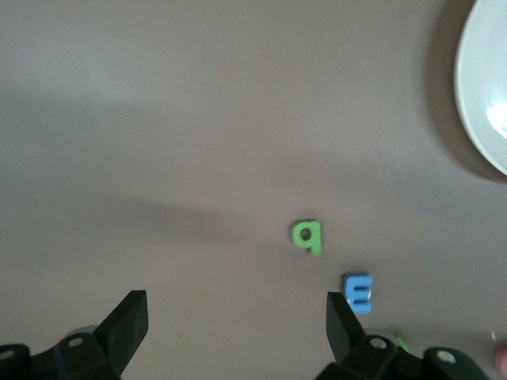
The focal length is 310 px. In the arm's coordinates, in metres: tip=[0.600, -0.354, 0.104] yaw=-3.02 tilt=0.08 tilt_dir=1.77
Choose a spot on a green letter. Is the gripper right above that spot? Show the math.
Green letter: at (305, 231)
Spot straight below the gripper: (243, 241)
Gap right in the image ~ 0.055 m
Gap up in the image ~ 0.009 m
Image right, in the arm's axes = (cos(yaw), sin(yaw)) = (cos(-3.02), sin(-3.02)) = (-0.993, -0.121)
Image up, in the arm's axes = (-sin(yaw), cos(yaw)) = (0.121, -0.993)
Move = gap right * image right + gap up * image up = 0.055 * (-0.993, -0.121) + 0.009 * (0.121, -0.993) = (-0.054, -0.016) m
Goal = tip + move = (0.600, -0.354) + (-0.054, -0.016) = (0.546, -0.370) m
Length of the move = sqrt((-0.054)**2 + (-0.016)**2) = 0.056 m
Lined up (within 0.02 m)? 0.056 >= 0.02, so no
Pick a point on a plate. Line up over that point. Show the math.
Plate: at (481, 58)
Spot straight below the gripper: (243, 241)
Gap right in the image ~ 0.187 m
Gap up in the image ~ 0.148 m
Image right, in the arm's axes = (cos(yaw), sin(yaw)) = (cos(-3.02), sin(-3.02)) = (-0.993, -0.121)
Image up, in the arm's axes = (-sin(yaw), cos(yaw)) = (0.121, -0.993)
Move = gap right * image right + gap up * image up = 0.187 * (-0.993, -0.121) + 0.148 * (0.121, -0.993) = (-0.168, -0.170) m
Goal = tip + move = (0.600, -0.354) + (-0.168, -0.170) = (0.432, -0.524) m
Length of the move = sqrt((-0.168)**2 + (-0.170)**2) = 0.239 m
Lined up before the move (within 0.02 m)? 0.239 >= 0.02, so no
